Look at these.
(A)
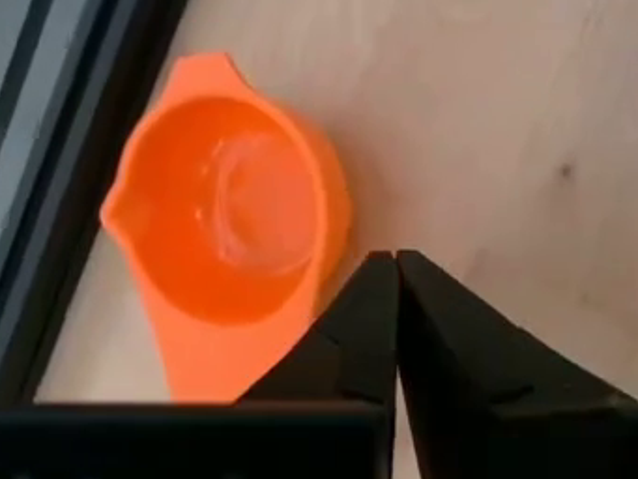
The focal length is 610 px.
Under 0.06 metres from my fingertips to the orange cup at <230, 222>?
No
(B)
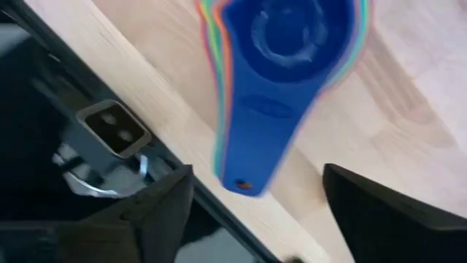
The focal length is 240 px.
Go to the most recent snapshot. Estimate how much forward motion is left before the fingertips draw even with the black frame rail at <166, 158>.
Approximately 0.107 metres
